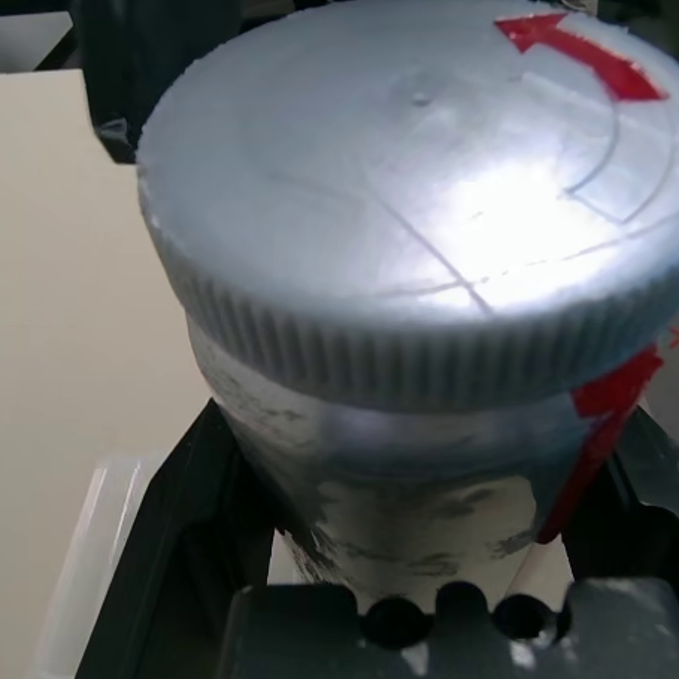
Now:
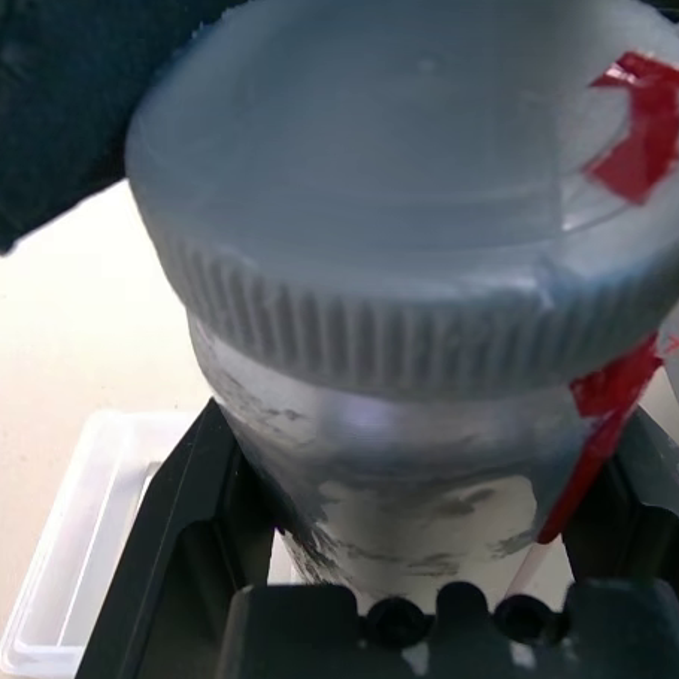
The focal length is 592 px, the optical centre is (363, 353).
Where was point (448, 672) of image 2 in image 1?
on the gripper
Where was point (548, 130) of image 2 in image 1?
moved
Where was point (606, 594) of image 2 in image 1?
on the gripper
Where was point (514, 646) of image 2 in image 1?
on the gripper
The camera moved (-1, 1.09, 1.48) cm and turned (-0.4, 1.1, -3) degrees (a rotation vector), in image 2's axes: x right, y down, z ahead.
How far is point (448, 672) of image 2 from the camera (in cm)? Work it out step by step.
Same point in image 1: it moves with the camera, so can't triangulate
Estimated depth ≈ 5.5 cm
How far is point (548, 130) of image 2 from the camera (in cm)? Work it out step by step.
Same point in image 1: it moved, so can't triangulate
Estimated depth ≈ 5.6 cm
